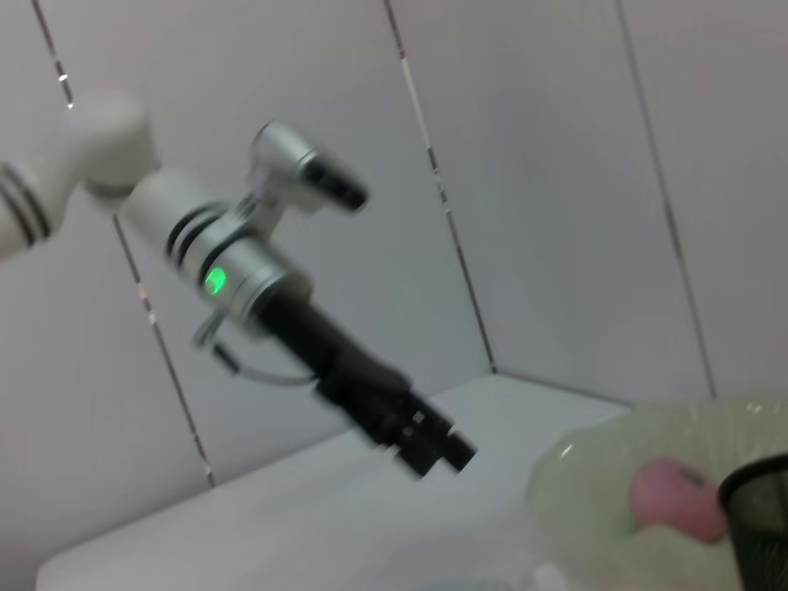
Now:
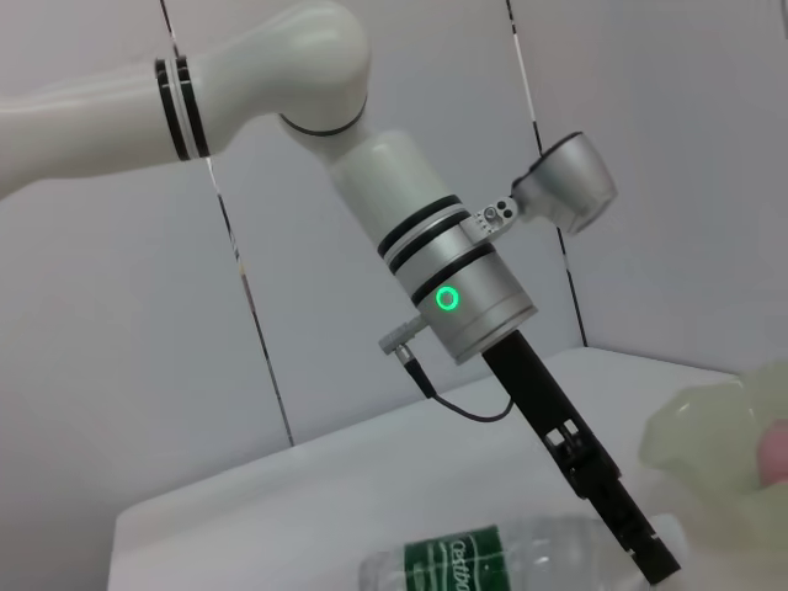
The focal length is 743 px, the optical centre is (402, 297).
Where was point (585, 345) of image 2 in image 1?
[494, 372]
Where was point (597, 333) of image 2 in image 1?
[504, 358]
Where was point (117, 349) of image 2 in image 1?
[28, 403]
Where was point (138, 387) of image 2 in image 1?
[51, 439]
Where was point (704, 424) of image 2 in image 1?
[586, 465]
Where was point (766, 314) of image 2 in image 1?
[646, 350]
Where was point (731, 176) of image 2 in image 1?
[610, 226]
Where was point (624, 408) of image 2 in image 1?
[524, 440]
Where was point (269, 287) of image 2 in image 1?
[182, 332]
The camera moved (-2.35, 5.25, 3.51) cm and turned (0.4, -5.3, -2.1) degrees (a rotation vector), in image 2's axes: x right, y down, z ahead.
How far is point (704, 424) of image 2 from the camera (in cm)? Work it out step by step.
In image 1: (586, 465)
Lens distortion: small
Corrected for the turn = (586, 465) rotated by (-0.4, 5.3, 2.1) degrees = (655, 483)
Shift in y = 483 - 424 = 59 px
Pixels from centre = 483 - 297 = 186 px
Depth = (focal length * move down - pixels from centre * move ahead) / shift = (743 * 5.25 - 186 * 3.51) / 59 = (3900.75 - 652.86) / 59 = 3247.89 / 59 = 55.0 cm
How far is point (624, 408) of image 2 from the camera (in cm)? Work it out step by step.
In image 1: (524, 440)
Lens distortion: small
Corrected for the turn = (524, 440) rotated by (-0.4, 5.3, 2.1) degrees = (591, 454)
Shift in y = 454 - 408 = 46 px
Pixels from centre = 454 - 297 = 157 px
Depth = (focal length * move down - pixels from centre * move ahead) / shift = (743 * 5.25 - 157 * 3.51) / 46 = (3900.75 - 551.07) / 46 = 3349.68 / 46 = 72.8 cm
